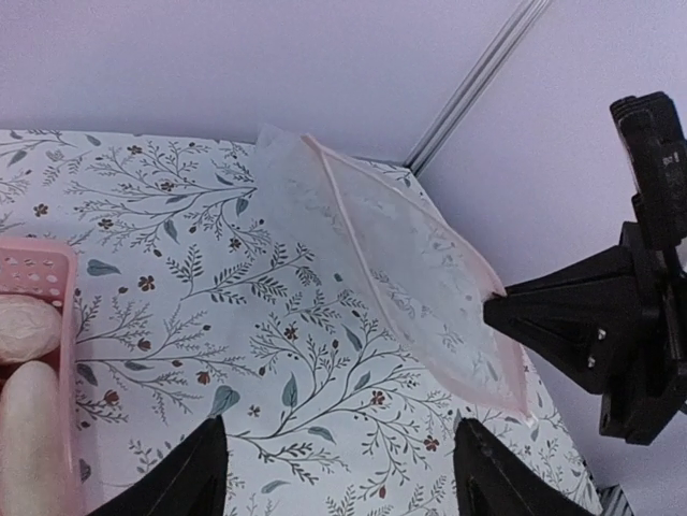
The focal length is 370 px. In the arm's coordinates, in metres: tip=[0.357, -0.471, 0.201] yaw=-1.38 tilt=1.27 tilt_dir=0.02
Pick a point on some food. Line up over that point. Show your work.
Food: pixel (29, 323)
Where the gripper would land: (214, 492)
Gap right in the picture ≈ -0.156 m
Gap up in the picture ≈ 0.065 m
Picture right, in the arm's axes = (cos(yaw), sin(yaw)) = (cos(-1.38), sin(-1.38)) = (0.190, -0.982)
Picture up, in the arm's axes = (-sin(yaw), cos(yaw)) = (0.982, 0.190)
Move = gap right * picture right + gap up * picture up = -0.156 * (0.190, -0.982) + 0.065 * (0.982, 0.190) = (0.034, 0.166) m
Goal = tip + move = (0.357, -0.471) + (0.034, 0.166) = (0.391, -0.305) m
Length of the move = sqrt(0.034^2 + 0.166^2) = 0.169 m
Lined up to begin with (within 0.02 m)? 0.169 >= 0.02, so no
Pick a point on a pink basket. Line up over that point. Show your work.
Pink basket: pixel (37, 268)
Where the gripper would land: (214, 492)
Gap right in the picture ≈ -0.163 m
Gap up in the picture ≈ 0.097 m
Picture right, in the arm's axes = (cos(yaw), sin(yaw)) = (cos(-1.38), sin(-1.38)) = (0.190, -0.982)
Picture up, in the arm's axes = (-sin(yaw), cos(yaw)) = (0.982, 0.190)
Move = gap right * picture right + gap up * picture up = -0.163 * (0.190, -0.982) + 0.097 * (0.982, 0.190) = (0.064, 0.178) m
Goal = tip + move = (0.357, -0.471) + (0.064, 0.178) = (0.421, -0.293) m
Length of the move = sqrt(0.064^2 + 0.178^2) = 0.189 m
Lined up to begin with (within 0.02 m)? 0.189 >= 0.02, so no
